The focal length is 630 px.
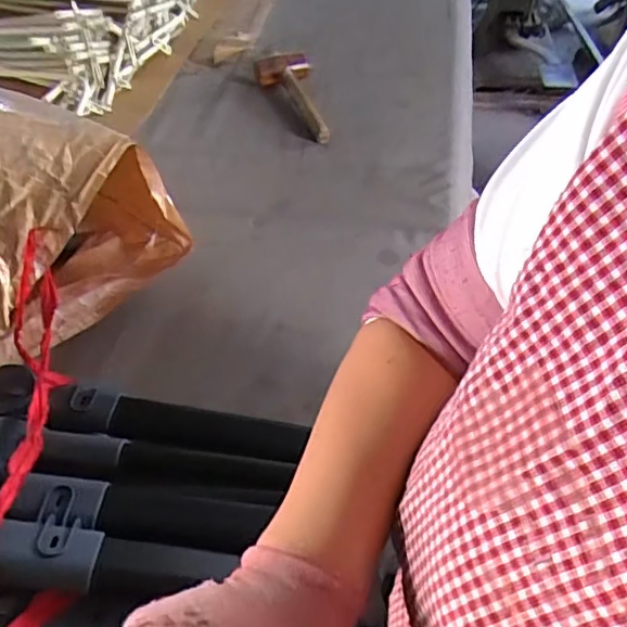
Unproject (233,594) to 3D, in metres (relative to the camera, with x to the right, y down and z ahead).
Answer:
(-0.035, 0.125, 0.279)

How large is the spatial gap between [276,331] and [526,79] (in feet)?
7.601

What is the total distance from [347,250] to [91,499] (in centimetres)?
49.7

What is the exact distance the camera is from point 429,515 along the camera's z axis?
10.87 inches

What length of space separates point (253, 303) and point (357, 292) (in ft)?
0.481

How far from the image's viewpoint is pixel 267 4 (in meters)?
1.593

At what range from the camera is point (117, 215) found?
95.2 centimetres

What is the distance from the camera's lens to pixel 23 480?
593mm

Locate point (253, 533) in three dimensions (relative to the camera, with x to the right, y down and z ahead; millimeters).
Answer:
(-57, 208, 597)

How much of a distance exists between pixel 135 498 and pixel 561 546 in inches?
19.00

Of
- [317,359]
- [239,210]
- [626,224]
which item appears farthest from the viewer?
[239,210]

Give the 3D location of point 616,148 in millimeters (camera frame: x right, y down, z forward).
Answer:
(106, -58, 220)

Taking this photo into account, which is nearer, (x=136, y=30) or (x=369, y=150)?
(x=369, y=150)

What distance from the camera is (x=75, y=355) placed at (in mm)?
777

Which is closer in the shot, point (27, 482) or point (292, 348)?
point (27, 482)

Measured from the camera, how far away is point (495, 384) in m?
0.254

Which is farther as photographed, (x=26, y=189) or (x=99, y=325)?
(x=99, y=325)

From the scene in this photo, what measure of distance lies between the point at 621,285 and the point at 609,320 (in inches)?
0.49

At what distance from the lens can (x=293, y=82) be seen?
123.3 cm

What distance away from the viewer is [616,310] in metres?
0.216

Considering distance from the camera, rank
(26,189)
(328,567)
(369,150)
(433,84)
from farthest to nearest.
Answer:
(433,84) > (369,150) > (26,189) > (328,567)

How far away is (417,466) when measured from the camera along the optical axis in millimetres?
308

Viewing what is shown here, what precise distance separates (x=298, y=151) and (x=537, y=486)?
914 millimetres
